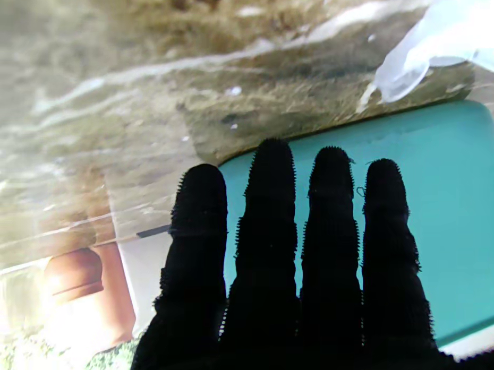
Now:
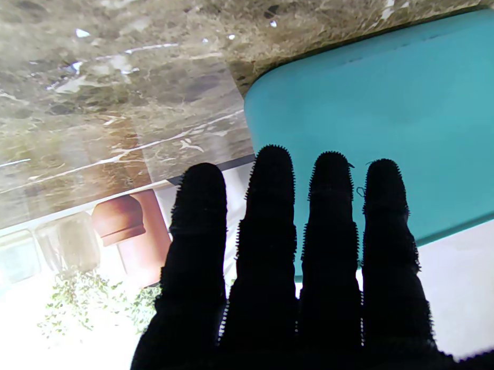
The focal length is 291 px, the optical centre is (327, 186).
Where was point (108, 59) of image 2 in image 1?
[34, 167]
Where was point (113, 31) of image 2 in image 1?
[34, 148]
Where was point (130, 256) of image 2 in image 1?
[85, 316]
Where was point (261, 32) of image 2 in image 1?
[220, 133]
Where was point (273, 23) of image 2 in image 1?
[234, 126]
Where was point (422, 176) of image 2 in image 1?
hidden
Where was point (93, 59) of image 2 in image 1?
[14, 169]
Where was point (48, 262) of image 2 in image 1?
out of view
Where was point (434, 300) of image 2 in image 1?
hidden
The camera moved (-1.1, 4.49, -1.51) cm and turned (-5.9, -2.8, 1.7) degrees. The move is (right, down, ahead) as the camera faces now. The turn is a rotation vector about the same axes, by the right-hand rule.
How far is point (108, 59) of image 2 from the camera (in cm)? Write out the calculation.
Same point in image 1: (34, 167)
Lens distortion: too large to triangulate
Estimated depth ~ 14.0 cm
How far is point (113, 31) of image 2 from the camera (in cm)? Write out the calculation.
Same point in image 1: (34, 148)
Lens distortion: too large to triangulate
Estimated depth ~ 12.3 cm
